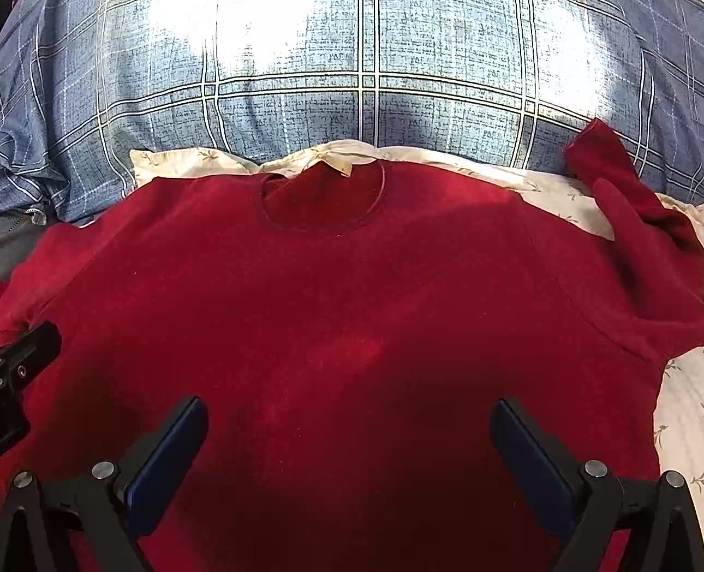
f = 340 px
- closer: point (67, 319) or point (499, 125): point (67, 319)
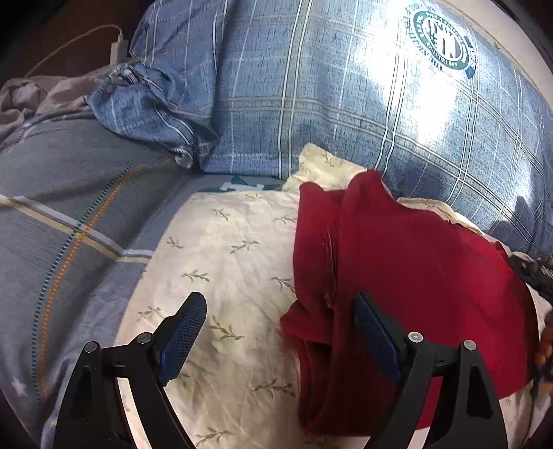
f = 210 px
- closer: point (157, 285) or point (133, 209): point (157, 285)
